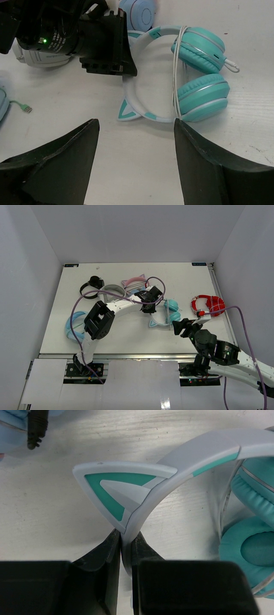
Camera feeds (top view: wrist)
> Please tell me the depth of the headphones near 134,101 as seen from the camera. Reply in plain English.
Somewhere near 14.3 in.
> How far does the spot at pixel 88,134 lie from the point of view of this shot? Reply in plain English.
It's roughly 4.9 in from the lens.
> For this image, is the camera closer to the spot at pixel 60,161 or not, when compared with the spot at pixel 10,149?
yes
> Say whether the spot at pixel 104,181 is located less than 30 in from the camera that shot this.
yes
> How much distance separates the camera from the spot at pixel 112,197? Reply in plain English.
Estimated at 13.4 in.
